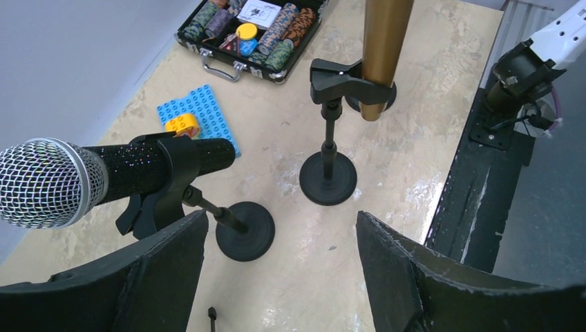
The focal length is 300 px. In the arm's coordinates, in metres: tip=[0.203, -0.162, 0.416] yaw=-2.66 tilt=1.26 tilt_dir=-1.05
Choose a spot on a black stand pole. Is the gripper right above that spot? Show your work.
Black stand pole: at (328, 178)
Going straight down, the gripper lands at: (317, 275)
Offset right in the picture: about 0.027 m
Offset up in the picture: about 0.170 m
Picture right, in the arm's axes = (cos(yaw), sin(yaw)) = (cos(-2.66), sin(-2.66)) = (-0.886, -0.463)
Picture up, in the arm's axes = (-sin(yaw), cos(yaw)) = (0.463, -0.886)
Move = offset right * picture right + offset up * picture up = 0.027 * (-0.886, -0.463) + 0.170 * (0.463, -0.886) = (0.055, -0.163) m
Goal = tip + move = (0.203, -0.162) + (0.055, -0.163) = (0.258, -0.325) m
Length of the move = sqrt(0.055^2 + (-0.163)^2) = 0.172 m
Lined up (within 0.02 m)? 0.172 >= 0.02, so no
